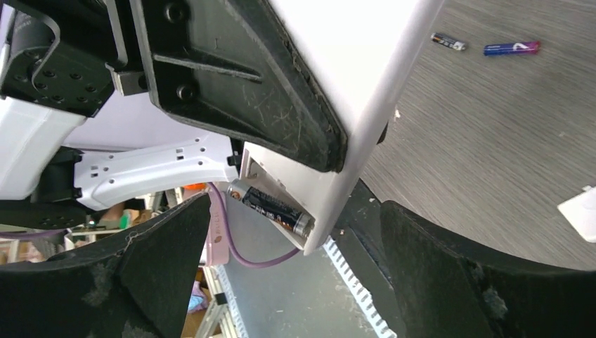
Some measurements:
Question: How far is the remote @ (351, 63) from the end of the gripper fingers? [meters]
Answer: Straight-line range from the fingertips to the remote @ (351, 63): 0.082 m.

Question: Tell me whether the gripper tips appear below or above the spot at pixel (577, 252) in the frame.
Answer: In the frame, the gripper tips are above the spot at pixel (577, 252).

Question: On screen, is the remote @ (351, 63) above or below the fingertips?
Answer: In the 2D image, the remote @ (351, 63) is above the fingertips.

